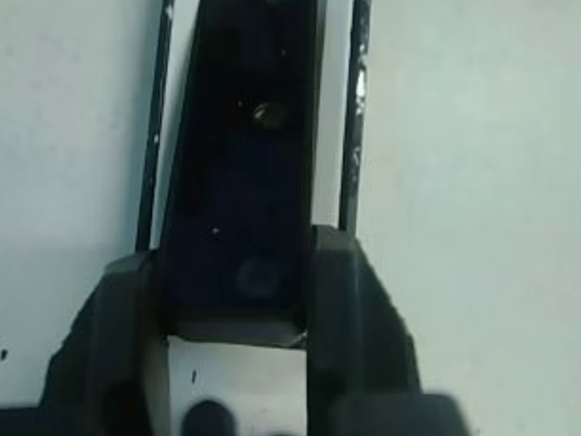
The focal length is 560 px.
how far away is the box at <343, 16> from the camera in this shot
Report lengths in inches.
Depth: 5.7 inches.
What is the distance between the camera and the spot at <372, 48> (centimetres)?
The spot at <372, 48> sits about 17.3 centimetres away.
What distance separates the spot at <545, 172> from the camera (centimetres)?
It's about 17.4 centimetres away.
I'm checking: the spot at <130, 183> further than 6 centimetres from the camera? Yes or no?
yes
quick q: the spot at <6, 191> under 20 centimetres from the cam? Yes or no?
yes
